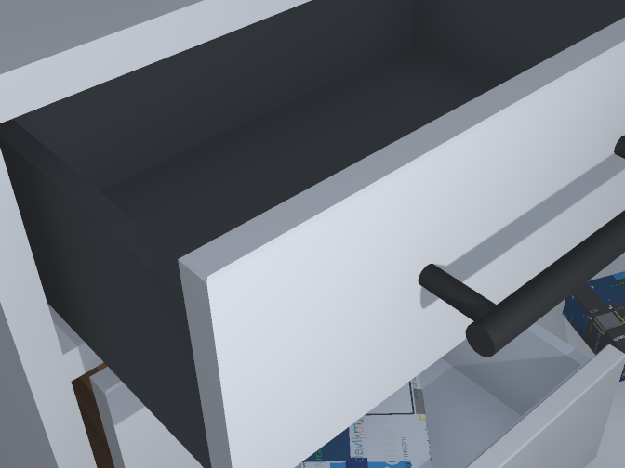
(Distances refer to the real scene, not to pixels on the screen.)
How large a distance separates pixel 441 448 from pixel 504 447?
0.385ft

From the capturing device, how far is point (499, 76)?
17.73 inches

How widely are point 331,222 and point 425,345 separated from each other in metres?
0.088

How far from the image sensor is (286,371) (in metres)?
0.244

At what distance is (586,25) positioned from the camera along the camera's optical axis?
0.397 m

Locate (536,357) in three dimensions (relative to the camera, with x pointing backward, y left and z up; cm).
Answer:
(-52.9, -13.7, -7.6)

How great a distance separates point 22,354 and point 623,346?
1.421ft

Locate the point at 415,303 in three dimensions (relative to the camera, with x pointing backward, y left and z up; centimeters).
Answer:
(-27.6, -3.3, -2.2)

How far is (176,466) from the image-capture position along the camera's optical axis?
1.234 feet

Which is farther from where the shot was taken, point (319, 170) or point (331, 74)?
point (331, 74)

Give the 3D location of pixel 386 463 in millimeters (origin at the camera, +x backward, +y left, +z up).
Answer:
(-461, -40, -123)

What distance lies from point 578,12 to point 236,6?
183 millimetres

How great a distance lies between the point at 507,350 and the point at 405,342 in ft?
0.925

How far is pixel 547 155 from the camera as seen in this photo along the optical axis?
11.38 inches

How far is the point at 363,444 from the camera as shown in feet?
1.546

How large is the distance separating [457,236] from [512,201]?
0.028 metres

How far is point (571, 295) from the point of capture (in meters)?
0.643

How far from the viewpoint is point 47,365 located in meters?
0.312

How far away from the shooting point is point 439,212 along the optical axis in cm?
25.9
